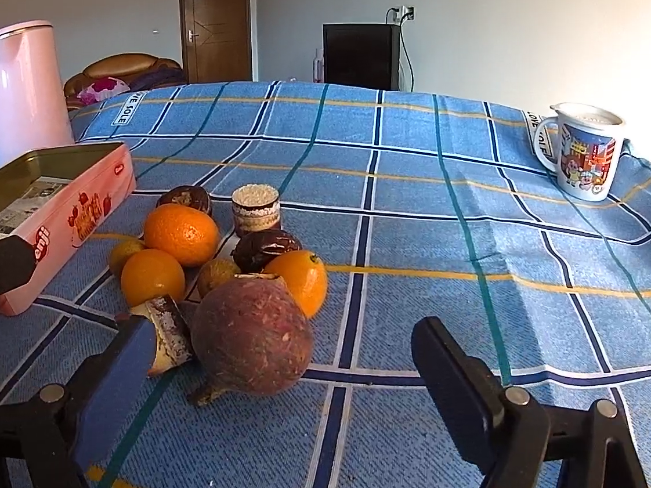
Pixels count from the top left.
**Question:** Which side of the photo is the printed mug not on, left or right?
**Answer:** Left.

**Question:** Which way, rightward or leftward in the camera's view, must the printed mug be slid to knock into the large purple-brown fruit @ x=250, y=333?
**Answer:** Leftward.

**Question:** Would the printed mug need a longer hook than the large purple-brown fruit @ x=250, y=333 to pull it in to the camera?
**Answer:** Yes.

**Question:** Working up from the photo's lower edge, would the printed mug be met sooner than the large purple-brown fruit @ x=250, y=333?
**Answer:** No.

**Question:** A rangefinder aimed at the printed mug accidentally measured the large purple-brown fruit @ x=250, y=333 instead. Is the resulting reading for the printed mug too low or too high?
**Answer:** Too low.

